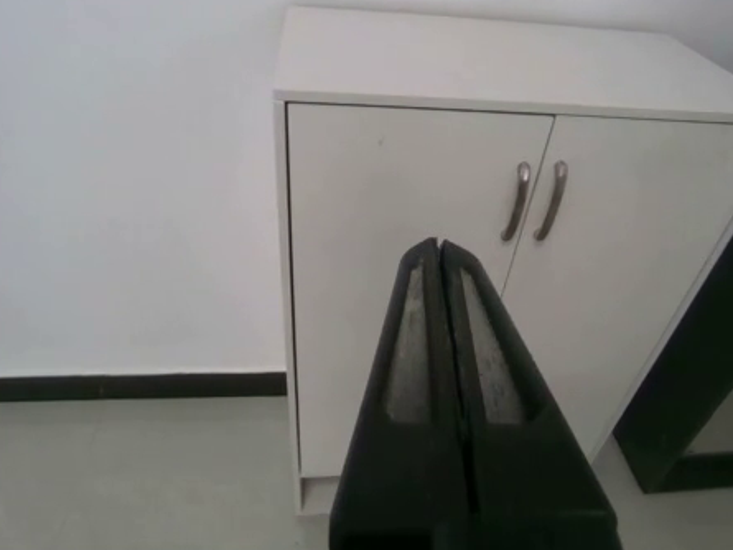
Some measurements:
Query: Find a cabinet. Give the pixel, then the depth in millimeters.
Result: [414, 177], 237 millimetres
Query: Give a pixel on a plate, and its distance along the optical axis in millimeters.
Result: Plate not visible.
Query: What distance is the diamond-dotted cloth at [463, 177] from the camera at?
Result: Not in this picture.
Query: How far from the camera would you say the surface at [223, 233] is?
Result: 406 millimetres.
